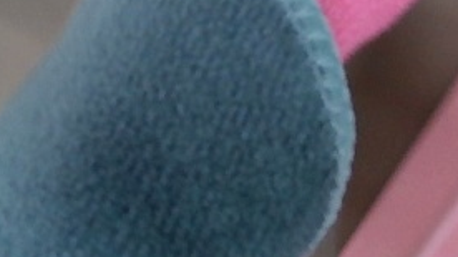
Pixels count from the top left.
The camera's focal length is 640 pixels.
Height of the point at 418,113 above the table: 0 mm
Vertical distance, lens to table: 389 mm
